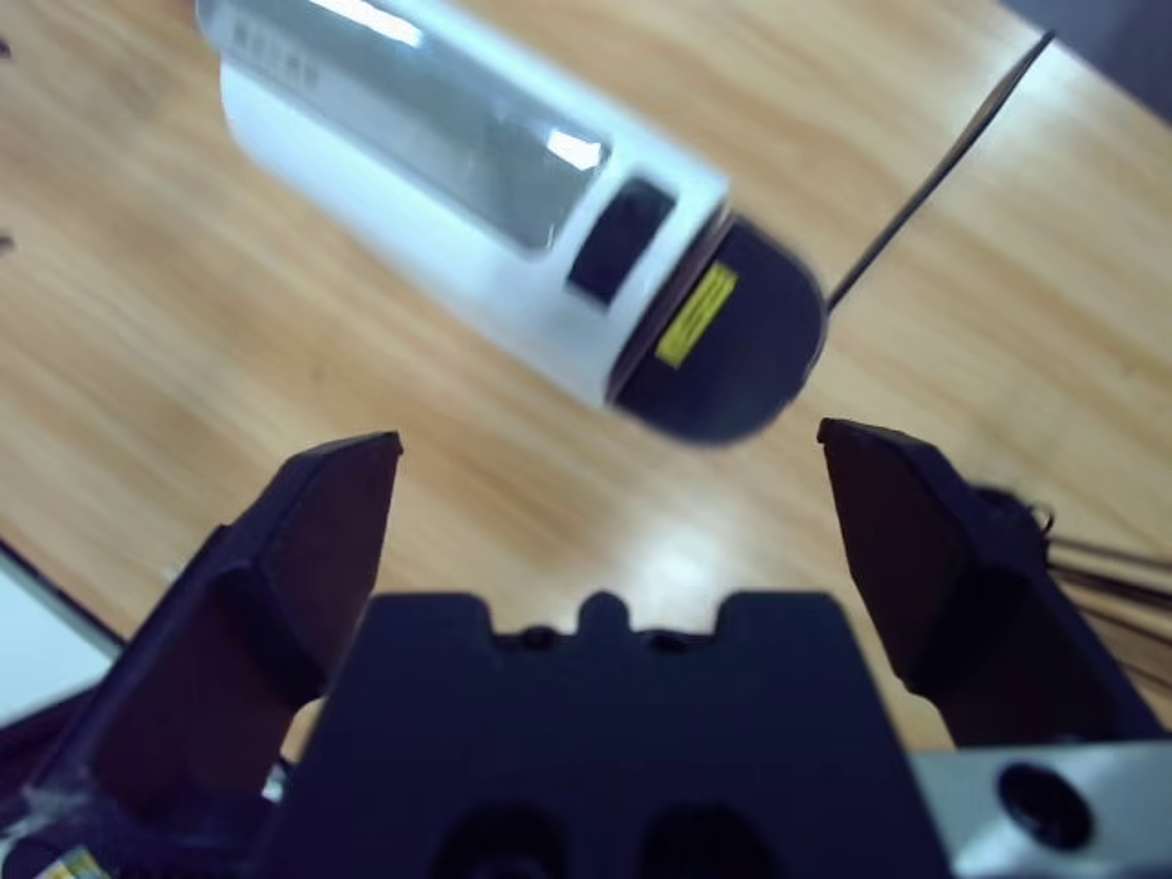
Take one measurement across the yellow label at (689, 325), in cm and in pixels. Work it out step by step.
Physical size ≈ 4.9 cm
Edges: (665, 361), (728, 269)
Size in the image = √((728 − 665)² + (361 − 269)²) = 112 px
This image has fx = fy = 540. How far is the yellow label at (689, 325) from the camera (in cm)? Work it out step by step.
Distance from the camera = focal length × physical size ÷ size in the image = 540 × 4.9 ÷ 112 = 23.6 cm
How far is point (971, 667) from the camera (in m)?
0.081
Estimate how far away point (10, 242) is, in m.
0.431
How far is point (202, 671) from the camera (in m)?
0.069
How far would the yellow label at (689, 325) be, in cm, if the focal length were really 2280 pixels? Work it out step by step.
Distance from the camera = focal length × physical size ÷ size in the image = 2280 × 4.9 ÷ 112 = 99.8 cm
